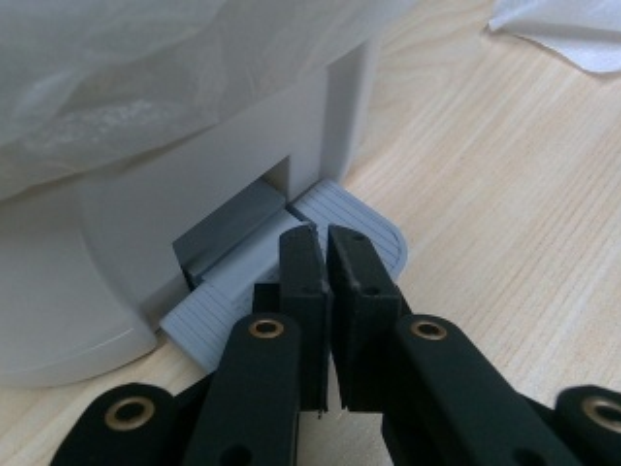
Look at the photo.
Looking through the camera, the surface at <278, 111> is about 97 mm away.
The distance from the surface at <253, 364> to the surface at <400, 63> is 182 mm.
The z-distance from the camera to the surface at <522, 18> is 218 mm.
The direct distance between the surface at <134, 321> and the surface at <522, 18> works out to 231 mm.
